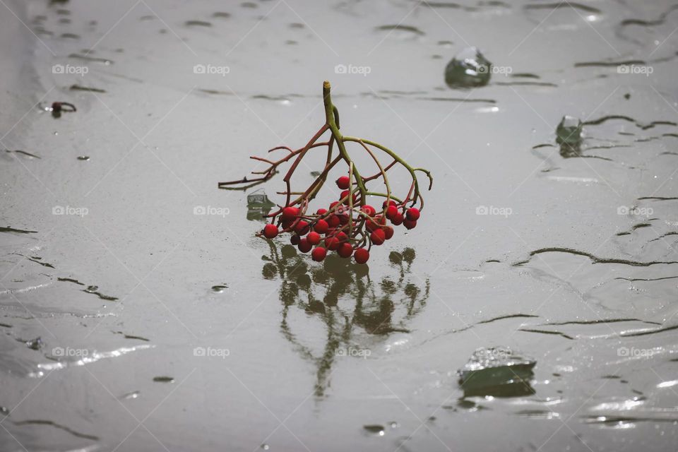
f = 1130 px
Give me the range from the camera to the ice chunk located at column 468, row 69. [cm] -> 76.1 centimetres
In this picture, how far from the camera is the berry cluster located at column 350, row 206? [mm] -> 558 millimetres
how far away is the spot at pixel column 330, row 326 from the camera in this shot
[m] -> 0.545 metres
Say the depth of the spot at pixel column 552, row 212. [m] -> 0.631 metres
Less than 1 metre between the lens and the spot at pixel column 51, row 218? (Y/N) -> Y
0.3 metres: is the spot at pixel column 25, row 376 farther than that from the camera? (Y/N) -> Y
